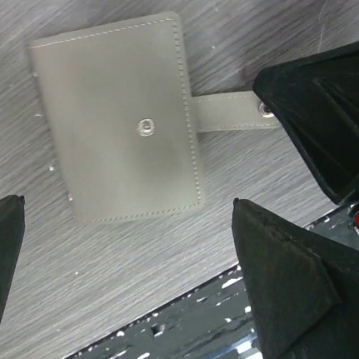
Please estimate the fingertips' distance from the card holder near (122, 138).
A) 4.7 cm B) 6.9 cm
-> A
